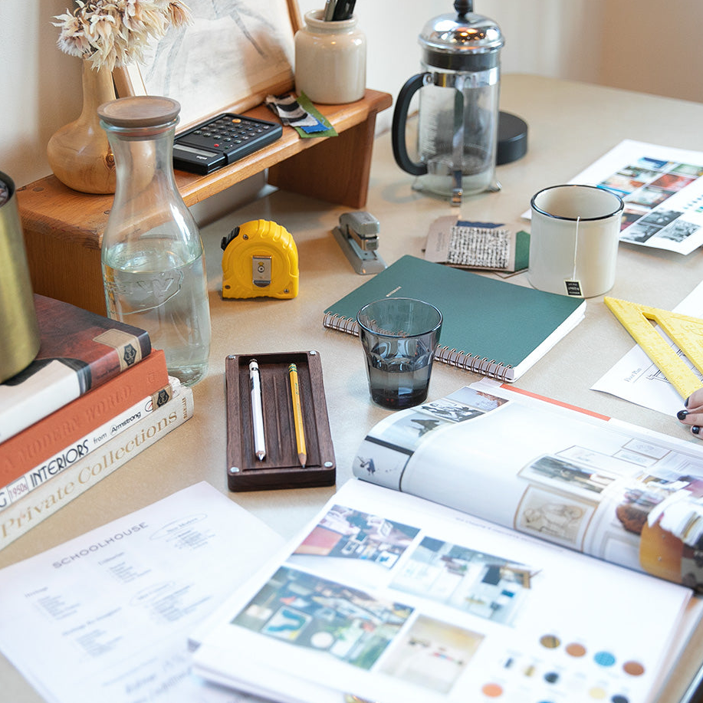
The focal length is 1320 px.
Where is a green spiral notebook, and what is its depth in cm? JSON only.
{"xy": [471, 316], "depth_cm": 121.2}
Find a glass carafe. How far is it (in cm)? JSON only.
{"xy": [155, 238], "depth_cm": 110.6}
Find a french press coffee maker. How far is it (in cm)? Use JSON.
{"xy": [454, 105], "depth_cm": 145.6}
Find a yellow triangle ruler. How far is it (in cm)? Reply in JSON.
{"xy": [690, 343], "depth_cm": 118.5}
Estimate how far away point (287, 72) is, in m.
1.419
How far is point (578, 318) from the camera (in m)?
1.233
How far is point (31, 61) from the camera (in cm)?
119.8
